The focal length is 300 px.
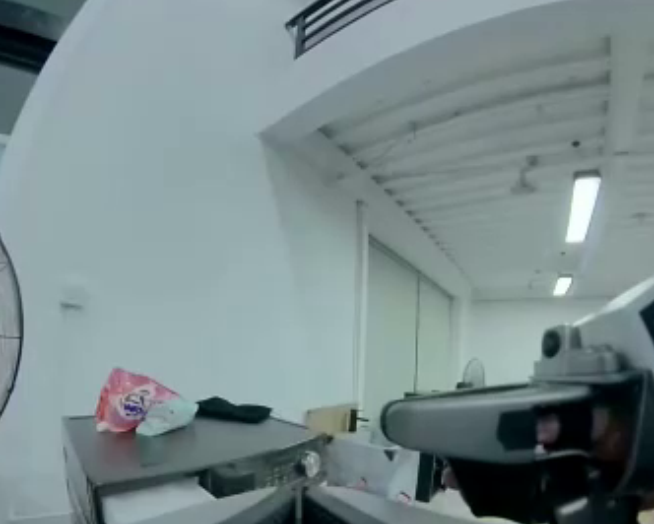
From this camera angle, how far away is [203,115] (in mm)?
1536

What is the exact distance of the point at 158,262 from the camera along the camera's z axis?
1.197 metres

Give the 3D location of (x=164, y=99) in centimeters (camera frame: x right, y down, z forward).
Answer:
(-78.3, -86.4, 135.7)

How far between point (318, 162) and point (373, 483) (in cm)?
223.3

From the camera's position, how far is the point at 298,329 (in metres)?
1.832

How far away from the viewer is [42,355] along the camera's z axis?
29.22 inches

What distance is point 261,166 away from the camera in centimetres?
181.9

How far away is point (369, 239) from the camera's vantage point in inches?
120.85

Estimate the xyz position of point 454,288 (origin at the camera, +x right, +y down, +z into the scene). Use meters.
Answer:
(1.949, 0.352, 4.457)

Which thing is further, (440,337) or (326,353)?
(440,337)

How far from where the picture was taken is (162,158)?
130.1 cm

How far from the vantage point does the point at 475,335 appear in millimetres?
4555

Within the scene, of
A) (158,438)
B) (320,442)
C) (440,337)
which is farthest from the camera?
(440,337)

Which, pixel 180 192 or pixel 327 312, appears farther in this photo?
pixel 327 312

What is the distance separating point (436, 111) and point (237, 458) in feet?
7.292

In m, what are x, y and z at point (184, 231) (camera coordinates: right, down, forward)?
(-0.662, -0.165, 1.326)

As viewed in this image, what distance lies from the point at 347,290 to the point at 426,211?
142.4cm

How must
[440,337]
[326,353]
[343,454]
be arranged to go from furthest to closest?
[440,337], [326,353], [343,454]

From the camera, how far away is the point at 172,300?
1209 millimetres

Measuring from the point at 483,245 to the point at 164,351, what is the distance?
372.7 centimetres

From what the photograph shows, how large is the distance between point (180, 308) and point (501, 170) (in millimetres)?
2566

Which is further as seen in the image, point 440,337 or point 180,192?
point 440,337

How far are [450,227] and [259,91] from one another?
97.14 inches
